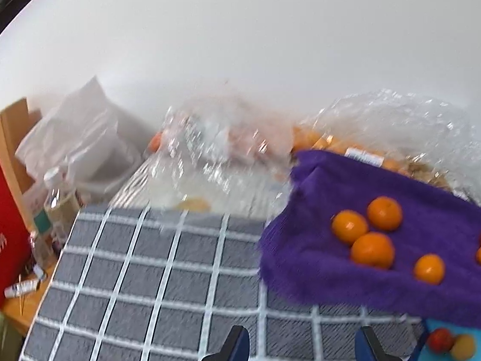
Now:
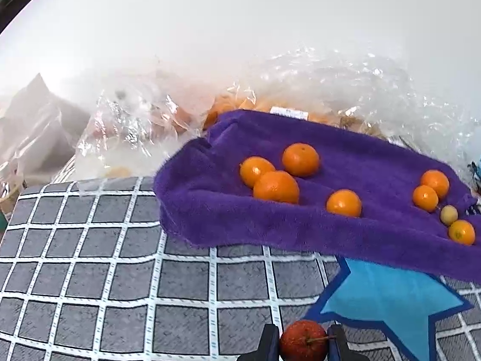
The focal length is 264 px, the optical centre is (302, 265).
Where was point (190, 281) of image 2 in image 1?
[296, 340]
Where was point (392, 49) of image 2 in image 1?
[456, 95]
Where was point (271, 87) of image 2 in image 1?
[346, 126]
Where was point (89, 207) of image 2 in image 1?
[169, 243]
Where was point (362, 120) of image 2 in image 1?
[429, 168]
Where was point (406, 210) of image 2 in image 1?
[470, 267]
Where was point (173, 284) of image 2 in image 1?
[279, 343]
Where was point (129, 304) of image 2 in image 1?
hidden
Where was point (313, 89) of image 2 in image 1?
[384, 132]
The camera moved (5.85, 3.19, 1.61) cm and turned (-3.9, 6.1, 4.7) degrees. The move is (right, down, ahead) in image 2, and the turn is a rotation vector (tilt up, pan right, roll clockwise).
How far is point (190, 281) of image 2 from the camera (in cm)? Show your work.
Match in image 1: (296, 340)
Lens distortion: too large to triangulate
Estimated depth ≈ 17.4 cm
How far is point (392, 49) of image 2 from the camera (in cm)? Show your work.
Match in image 1: (456, 95)
Lens distortion: too large to triangulate
Estimated depth ≈ 34.1 cm
